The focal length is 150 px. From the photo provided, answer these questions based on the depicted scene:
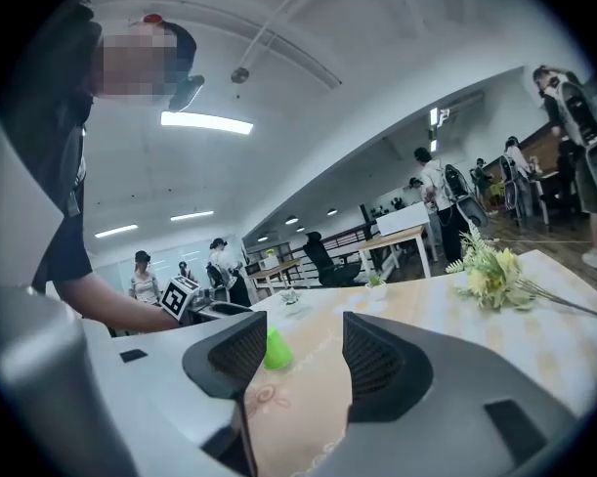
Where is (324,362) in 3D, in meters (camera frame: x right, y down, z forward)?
(0.051, 0.245, 0.239)

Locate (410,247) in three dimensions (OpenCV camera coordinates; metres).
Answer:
(2.257, 0.181, 2.535)

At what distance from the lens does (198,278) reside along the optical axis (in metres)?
4.177

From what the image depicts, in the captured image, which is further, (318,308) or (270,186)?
(270,186)

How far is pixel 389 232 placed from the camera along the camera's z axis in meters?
1.679

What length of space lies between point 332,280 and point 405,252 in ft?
6.824

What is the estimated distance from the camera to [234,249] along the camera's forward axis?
5.173 m

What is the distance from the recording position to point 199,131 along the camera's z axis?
2.195 meters

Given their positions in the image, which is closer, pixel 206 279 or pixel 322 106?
pixel 322 106

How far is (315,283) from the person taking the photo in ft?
10.777

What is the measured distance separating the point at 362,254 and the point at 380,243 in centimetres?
28.1

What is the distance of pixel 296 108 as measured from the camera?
7.800 ft

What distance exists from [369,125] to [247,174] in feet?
11.487

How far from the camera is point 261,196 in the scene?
13.656 feet

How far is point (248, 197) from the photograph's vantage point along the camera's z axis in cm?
470.7

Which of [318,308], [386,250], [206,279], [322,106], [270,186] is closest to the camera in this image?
[318,308]

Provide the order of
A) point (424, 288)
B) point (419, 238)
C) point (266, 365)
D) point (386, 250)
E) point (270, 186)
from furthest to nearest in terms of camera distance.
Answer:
point (270, 186) > point (386, 250) > point (419, 238) > point (424, 288) > point (266, 365)

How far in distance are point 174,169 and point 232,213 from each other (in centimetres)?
274.5

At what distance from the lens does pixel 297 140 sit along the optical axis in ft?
9.180

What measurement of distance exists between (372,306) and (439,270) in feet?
7.092

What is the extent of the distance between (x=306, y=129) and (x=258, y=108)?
100.3 centimetres

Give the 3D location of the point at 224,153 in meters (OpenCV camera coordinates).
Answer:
(-1.764, -2.001, 3.049)

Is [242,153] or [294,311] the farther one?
[242,153]
